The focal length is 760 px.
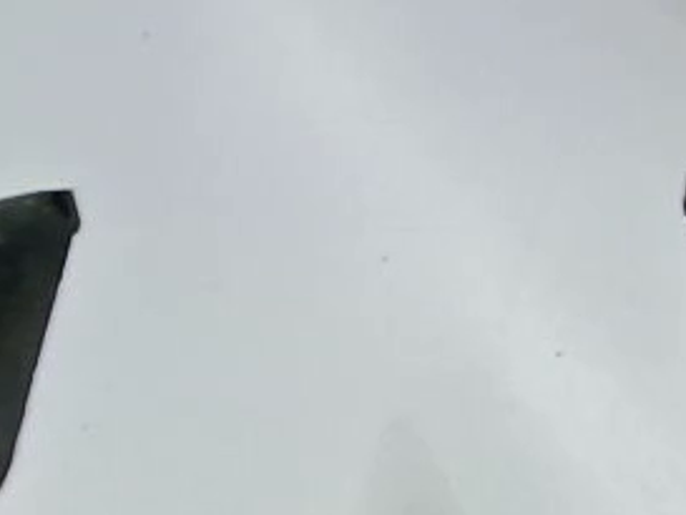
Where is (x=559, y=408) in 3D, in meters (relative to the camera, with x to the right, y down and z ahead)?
(0.047, 0.032, 0.169)

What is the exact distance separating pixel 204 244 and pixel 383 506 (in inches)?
3.24

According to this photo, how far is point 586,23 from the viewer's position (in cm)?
25.7

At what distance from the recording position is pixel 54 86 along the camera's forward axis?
0.819 ft

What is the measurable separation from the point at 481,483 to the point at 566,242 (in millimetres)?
69

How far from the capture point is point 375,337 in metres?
0.183

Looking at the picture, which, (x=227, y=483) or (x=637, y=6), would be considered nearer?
(x=227, y=483)

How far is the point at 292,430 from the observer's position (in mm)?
169

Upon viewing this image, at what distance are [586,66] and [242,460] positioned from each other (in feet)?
0.540

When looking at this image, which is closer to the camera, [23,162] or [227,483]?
[227,483]

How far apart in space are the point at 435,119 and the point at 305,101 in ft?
0.138

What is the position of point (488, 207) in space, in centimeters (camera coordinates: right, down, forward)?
(4.0, -1.4, 20.6)

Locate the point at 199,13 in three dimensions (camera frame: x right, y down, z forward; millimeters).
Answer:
(-53, -91, 272)

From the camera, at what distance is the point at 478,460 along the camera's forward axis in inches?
6.41

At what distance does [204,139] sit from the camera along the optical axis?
22.9 cm

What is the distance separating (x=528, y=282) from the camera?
190mm

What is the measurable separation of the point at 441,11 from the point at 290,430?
166 millimetres

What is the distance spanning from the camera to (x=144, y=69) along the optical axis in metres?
0.253

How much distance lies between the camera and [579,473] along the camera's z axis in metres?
0.160

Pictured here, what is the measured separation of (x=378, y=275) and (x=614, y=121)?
0.298 feet
